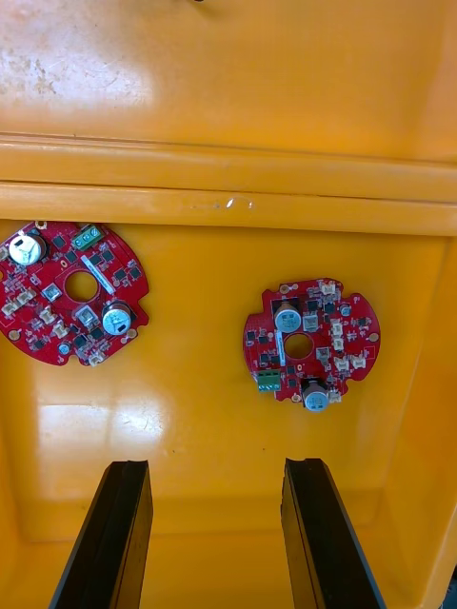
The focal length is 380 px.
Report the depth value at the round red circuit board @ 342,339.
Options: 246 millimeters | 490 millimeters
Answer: 246 millimeters
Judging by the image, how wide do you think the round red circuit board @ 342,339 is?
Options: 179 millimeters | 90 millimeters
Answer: 90 millimeters
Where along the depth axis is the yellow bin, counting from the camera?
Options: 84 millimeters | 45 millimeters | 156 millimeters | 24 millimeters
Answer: 156 millimeters
